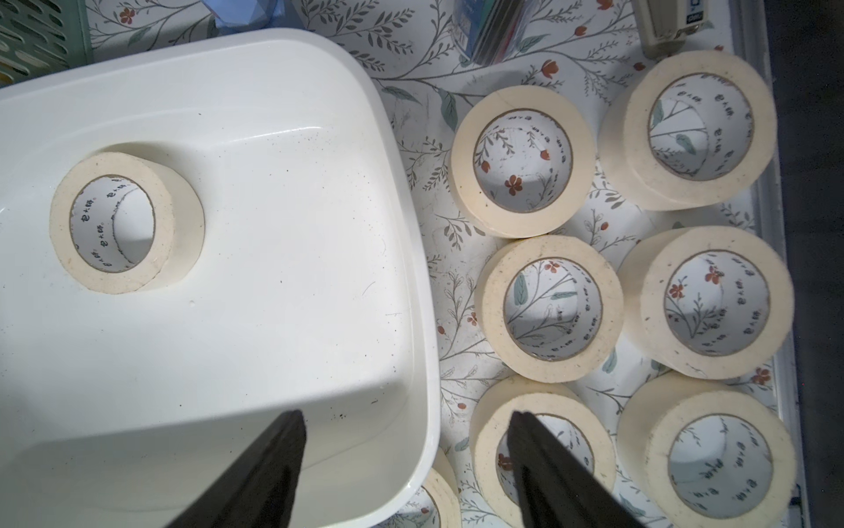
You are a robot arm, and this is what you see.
**Question:** how wide the roll at <523, 151> is? In inches, please.
**Answer:** approximately 4.7 inches

